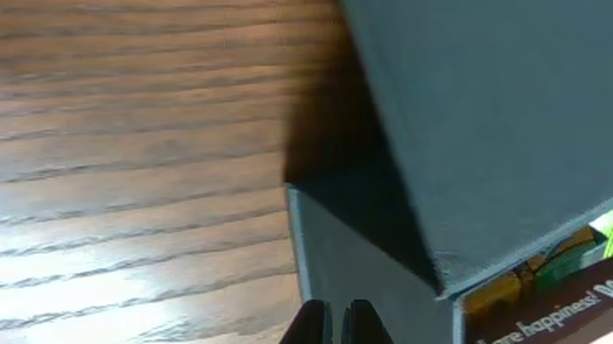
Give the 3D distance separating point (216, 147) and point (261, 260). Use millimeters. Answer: 47
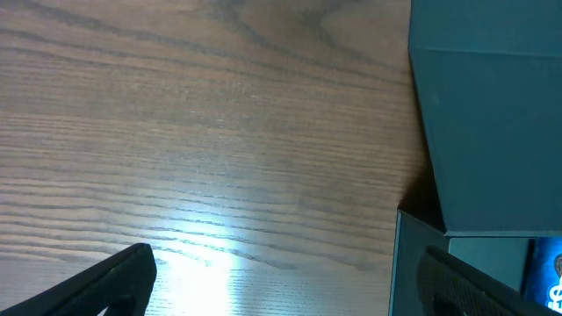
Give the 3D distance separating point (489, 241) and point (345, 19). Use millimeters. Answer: 287
